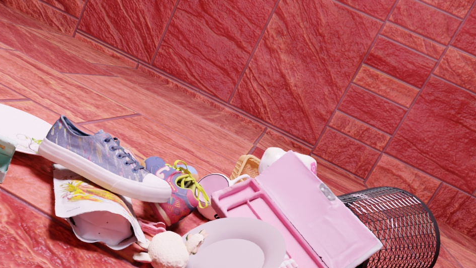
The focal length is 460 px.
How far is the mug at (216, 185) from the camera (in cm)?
93.7
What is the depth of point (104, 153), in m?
0.713
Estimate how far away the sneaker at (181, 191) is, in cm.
88.3
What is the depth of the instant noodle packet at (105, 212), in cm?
73.5
